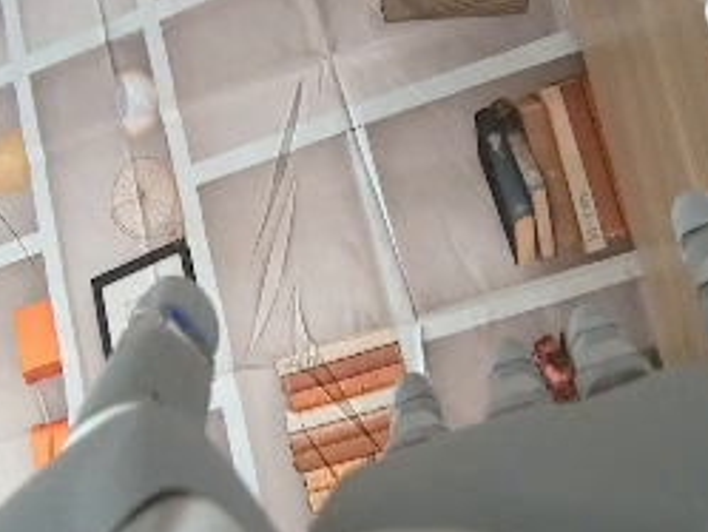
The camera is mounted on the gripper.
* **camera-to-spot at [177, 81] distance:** 57 centimeters
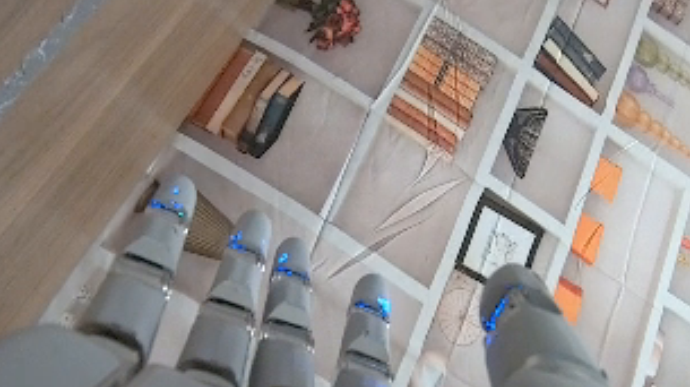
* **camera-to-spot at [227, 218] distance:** 55 centimeters
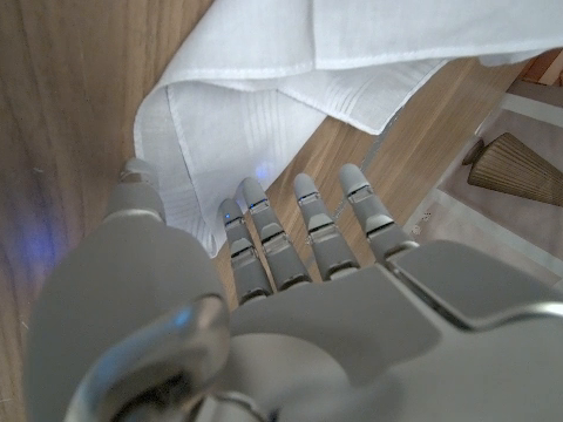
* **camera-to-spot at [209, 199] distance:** 18 centimeters
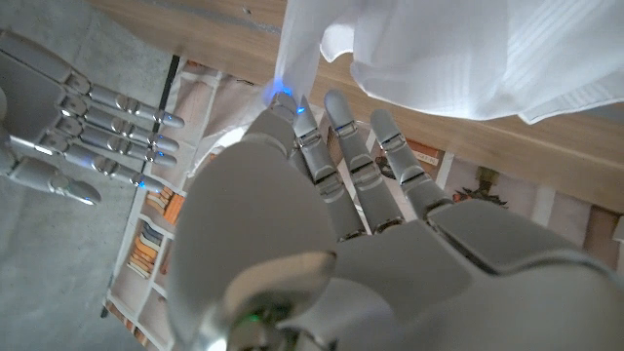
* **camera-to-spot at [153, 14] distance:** 50 centimeters
